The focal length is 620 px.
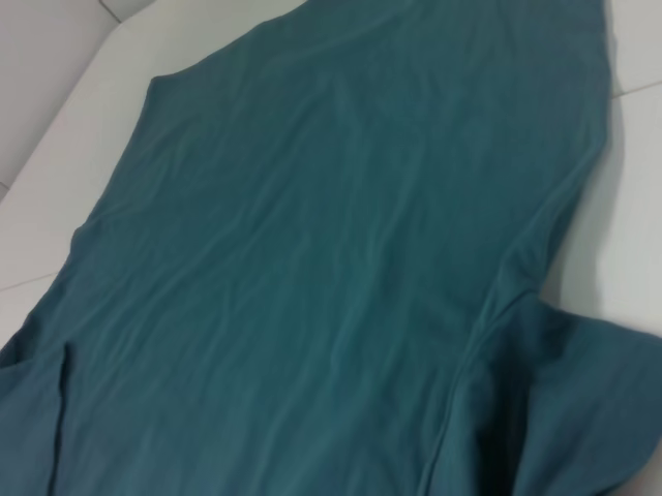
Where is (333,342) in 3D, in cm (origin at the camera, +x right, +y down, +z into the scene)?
(-0.2, 5.1, 34.6)

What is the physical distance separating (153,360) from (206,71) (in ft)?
1.354

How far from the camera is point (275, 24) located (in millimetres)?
691

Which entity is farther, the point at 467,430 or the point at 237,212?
the point at 237,212

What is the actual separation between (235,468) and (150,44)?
2.535ft

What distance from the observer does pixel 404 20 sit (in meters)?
0.528

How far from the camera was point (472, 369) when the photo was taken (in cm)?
28.4

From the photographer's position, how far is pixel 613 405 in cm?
23.9

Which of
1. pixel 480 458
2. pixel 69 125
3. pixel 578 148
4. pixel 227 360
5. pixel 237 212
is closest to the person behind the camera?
pixel 480 458

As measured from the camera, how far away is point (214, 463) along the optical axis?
34.2 cm

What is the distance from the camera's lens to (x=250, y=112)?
1.937ft

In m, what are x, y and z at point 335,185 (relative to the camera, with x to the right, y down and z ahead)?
(-0.001, -0.046, 0.439)

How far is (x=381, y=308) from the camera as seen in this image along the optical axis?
34.0 centimetres

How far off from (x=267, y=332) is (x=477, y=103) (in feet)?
0.649

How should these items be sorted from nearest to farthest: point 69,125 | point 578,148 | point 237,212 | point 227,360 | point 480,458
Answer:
point 480,458 → point 578,148 → point 227,360 → point 237,212 → point 69,125

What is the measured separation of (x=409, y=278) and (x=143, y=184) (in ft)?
1.249

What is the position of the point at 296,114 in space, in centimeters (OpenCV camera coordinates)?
(-3.5, -11.7, 53.6)

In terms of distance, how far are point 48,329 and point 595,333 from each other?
470 millimetres

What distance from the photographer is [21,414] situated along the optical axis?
1.601 feet

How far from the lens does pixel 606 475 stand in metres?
0.227

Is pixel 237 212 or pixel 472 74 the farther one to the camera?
pixel 237 212

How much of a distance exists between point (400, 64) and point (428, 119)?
0.084 metres

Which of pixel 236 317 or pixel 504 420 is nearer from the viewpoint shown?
pixel 504 420
